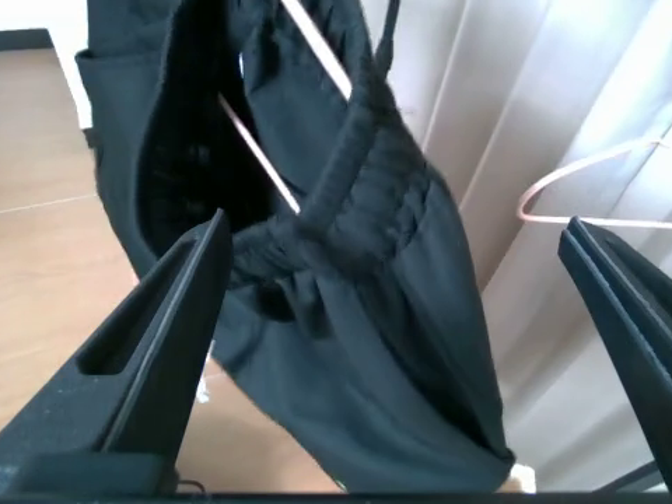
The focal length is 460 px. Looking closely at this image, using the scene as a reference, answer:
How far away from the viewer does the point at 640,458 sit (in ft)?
2.539

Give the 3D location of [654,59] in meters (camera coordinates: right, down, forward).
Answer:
(0.412, -0.249, 0.544)

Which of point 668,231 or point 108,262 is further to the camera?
point 108,262

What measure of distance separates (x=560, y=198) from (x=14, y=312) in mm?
1408

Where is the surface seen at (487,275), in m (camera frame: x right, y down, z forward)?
(0.371, 0.056, 1.063)

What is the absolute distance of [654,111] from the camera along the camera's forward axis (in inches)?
22.36

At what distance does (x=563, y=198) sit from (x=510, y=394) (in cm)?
58.8

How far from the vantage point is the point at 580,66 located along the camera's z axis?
648 millimetres

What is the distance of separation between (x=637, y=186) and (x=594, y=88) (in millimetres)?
161

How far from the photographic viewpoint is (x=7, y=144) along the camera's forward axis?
170.7 cm

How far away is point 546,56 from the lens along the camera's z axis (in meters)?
0.696

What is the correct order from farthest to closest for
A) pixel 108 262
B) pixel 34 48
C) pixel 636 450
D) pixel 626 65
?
pixel 34 48 → pixel 108 262 → pixel 636 450 → pixel 626 65

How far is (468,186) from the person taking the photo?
1.006 meters

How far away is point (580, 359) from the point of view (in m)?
0.833

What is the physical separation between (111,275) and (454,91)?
1.124 m

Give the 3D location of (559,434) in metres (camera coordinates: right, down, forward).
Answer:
(0.524, 0.428, 1.006)

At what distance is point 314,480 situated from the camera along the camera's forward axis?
1.115 metres

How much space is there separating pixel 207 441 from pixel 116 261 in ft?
2.114

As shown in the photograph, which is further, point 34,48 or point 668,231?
point 34,48

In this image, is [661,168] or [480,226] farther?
[480,226]

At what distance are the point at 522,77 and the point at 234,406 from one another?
3.425ft

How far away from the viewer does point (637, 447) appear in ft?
2.552

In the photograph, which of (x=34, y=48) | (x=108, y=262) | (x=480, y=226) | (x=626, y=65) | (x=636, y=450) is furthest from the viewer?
(x=34, y=48)
